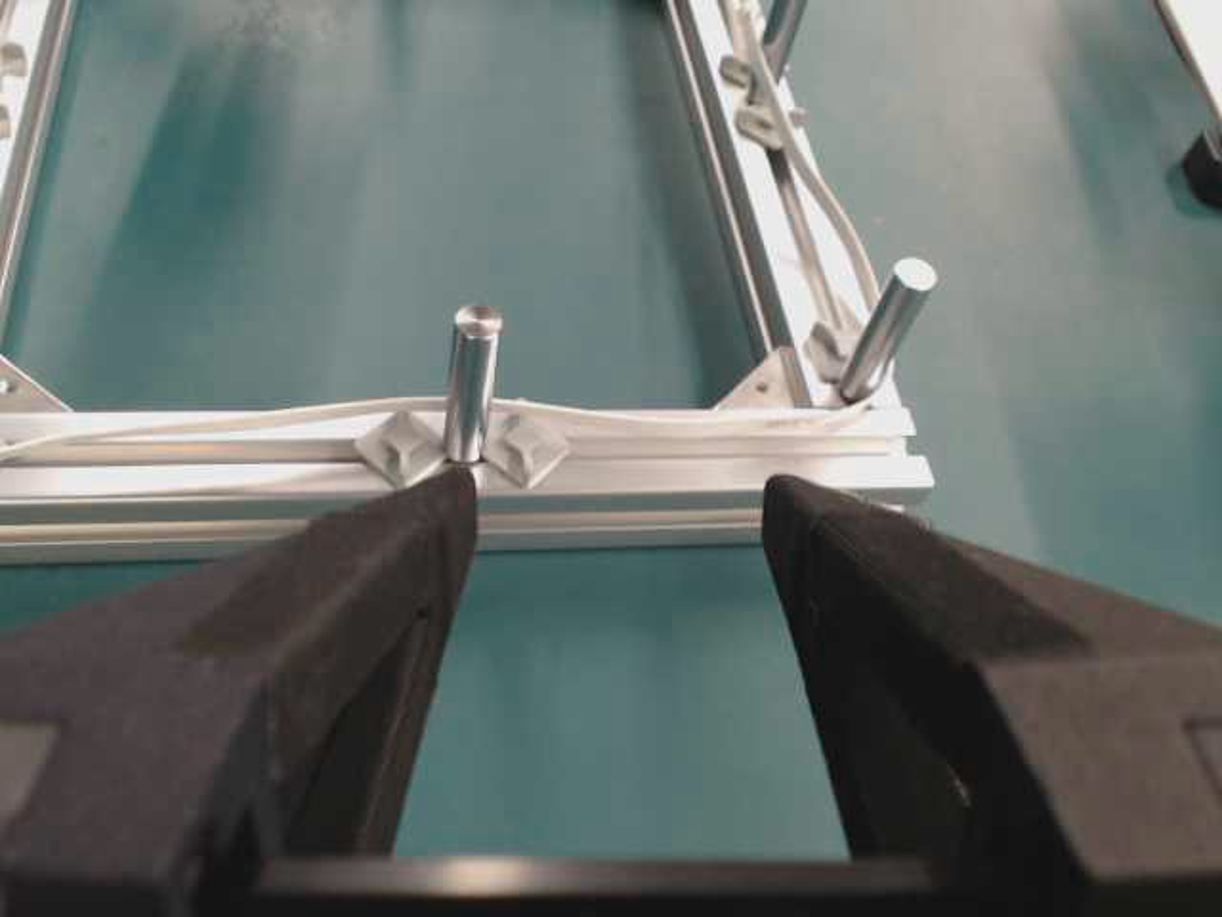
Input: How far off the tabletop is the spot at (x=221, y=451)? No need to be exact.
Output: Approx. 0.03 m
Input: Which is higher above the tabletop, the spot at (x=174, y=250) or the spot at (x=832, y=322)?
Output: The spot at (x=832, y=322)
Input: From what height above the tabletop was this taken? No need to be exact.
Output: Approx. 0.30 m
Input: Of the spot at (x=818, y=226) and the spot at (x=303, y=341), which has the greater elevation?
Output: The spot at (x=818, y=226)
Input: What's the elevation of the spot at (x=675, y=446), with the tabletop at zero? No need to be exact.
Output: Approx. 0.03 m
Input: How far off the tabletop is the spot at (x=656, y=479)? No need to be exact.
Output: Approx. 0.03 m
